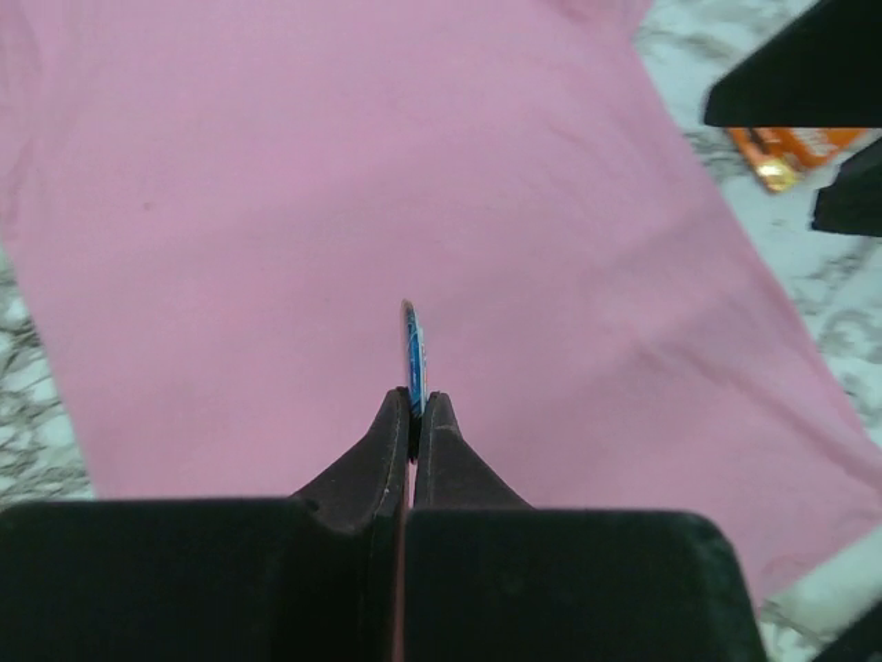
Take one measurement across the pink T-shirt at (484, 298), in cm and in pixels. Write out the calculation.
Physical span: about 50.1 cm
Endpoints: (25, 298), (784, 298)
Span in pixels = 784 - 25 = 759 px
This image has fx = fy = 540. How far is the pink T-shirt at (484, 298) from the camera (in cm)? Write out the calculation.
Distance = focal length * physical span / span in pixels = 540 * 50.1 / 759 = 35.6 cm
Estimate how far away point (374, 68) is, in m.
0.386
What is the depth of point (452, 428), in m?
0.116
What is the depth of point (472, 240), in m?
0.364
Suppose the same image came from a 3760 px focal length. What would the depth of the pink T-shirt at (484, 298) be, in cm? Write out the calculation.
Distance = focal length * physical span / span in pixels = 3760 * 50.1 / 759 = 248.2 cm
